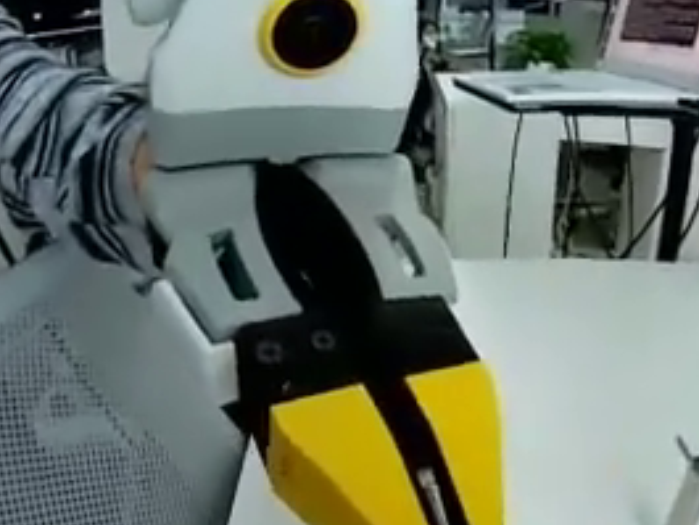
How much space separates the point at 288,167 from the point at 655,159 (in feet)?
6.950

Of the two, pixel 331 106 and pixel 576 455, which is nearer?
pixel 331 106

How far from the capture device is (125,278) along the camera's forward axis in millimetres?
324

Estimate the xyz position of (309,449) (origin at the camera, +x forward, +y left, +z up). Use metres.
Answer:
(0.097, 0.008, -0.033)

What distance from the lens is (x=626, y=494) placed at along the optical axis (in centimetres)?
24.7

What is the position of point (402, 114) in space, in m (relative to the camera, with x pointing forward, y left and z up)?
(0.166, -0.014, 0.045)

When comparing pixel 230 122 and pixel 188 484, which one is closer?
pixel 230 122

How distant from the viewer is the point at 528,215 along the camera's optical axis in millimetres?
1913

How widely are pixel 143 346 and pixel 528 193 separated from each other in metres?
1.768

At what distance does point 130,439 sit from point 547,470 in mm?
225

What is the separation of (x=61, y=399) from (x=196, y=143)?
0.165 metres

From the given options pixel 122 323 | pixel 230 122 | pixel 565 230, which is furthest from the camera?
pixel 565 230

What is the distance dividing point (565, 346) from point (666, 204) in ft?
1.714

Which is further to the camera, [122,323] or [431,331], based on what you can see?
[122,323]

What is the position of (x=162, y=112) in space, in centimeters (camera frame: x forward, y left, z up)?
(13.8, 4.9, 4.1)

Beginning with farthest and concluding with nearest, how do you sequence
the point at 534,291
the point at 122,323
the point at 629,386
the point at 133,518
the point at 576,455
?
the point at 534,291, the point at 629,386, the point at 122,323, the point at 576,455, the point at 133,518

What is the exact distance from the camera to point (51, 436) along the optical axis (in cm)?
22.6

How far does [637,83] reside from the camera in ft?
2.045

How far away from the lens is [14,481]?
0.198 meters

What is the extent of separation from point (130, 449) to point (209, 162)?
7.01 inches

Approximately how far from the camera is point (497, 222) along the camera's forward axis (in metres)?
1.978

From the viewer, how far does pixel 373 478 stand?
0.312ft

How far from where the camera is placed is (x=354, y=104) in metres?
0.157
